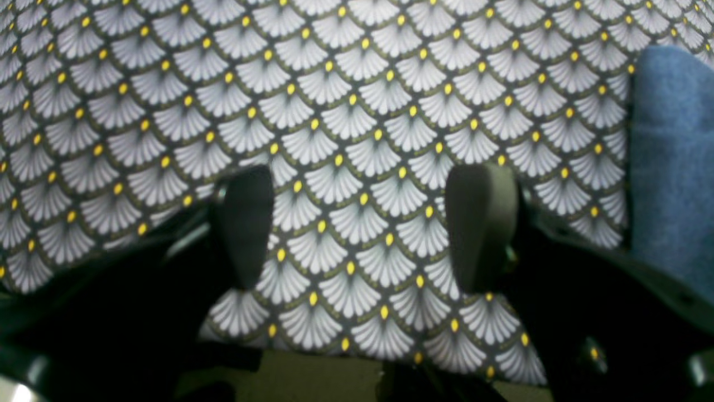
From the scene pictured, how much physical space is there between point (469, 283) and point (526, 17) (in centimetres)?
20.5

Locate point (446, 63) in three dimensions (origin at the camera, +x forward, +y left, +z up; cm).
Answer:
(19.5, -5.4, 9.1)

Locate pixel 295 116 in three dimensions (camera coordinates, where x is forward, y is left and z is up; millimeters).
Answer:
(185, 41, 53)

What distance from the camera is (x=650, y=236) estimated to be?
16.8 centimetres

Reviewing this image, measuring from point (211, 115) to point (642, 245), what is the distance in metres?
0.262

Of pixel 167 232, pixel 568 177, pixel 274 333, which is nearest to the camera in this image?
pixel 167 232

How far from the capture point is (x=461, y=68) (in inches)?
7.67

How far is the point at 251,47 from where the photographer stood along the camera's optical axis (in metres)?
0.192

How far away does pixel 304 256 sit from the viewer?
170mm

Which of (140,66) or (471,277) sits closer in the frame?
(471,277)

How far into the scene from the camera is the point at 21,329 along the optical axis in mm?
44

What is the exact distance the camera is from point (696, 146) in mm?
171

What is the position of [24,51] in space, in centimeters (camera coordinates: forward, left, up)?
(18.3, 21.1, 9.5)

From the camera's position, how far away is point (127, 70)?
0.606ft

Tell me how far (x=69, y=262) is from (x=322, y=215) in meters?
0.138

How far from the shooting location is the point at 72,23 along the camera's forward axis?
18.8 centimetres

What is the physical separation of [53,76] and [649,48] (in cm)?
37.7

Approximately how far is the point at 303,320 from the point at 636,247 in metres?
0.193

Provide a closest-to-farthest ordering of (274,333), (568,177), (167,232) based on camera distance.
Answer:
(167,232)
(274,333)
(568,177)

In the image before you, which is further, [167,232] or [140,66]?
[140,66]

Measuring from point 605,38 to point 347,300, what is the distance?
24.0 cm

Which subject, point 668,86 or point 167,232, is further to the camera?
point 668,86

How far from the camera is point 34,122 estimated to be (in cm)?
17.5
